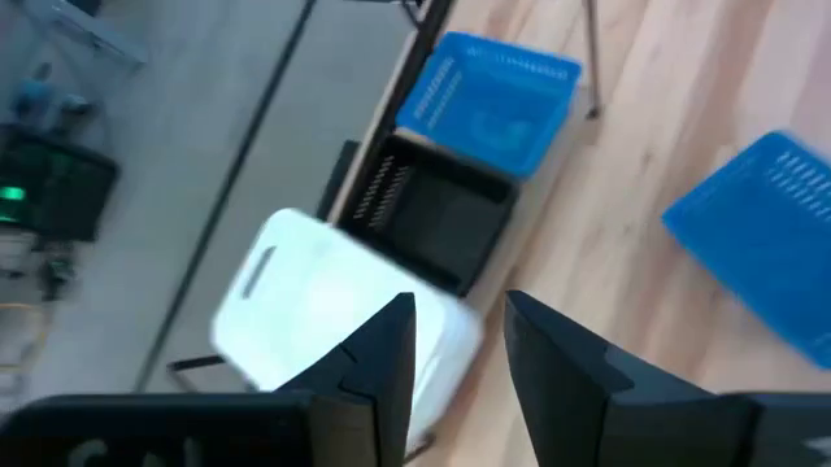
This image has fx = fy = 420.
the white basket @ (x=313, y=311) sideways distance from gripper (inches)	left 4
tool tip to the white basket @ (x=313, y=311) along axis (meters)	0.23
